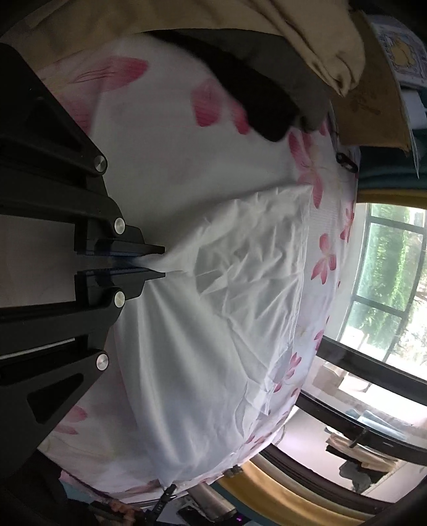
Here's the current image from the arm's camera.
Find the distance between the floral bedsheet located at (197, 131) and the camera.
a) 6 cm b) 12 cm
b) 12 cm

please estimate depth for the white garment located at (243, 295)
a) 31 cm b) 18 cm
b) 18 cm

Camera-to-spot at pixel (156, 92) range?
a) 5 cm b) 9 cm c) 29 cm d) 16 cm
b) 9 cm

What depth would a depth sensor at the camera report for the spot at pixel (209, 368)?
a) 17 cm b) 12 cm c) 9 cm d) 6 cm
a) 17 cm

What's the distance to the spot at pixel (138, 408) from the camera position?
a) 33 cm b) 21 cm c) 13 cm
c) 13 cm

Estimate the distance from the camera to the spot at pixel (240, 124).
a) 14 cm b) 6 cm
a) 14 cm

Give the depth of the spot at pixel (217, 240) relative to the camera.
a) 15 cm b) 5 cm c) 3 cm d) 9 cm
a) 15 cm

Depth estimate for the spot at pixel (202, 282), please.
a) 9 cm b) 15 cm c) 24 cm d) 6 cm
b) 15 cm

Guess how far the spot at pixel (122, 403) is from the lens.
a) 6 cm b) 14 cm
b) 14 cm

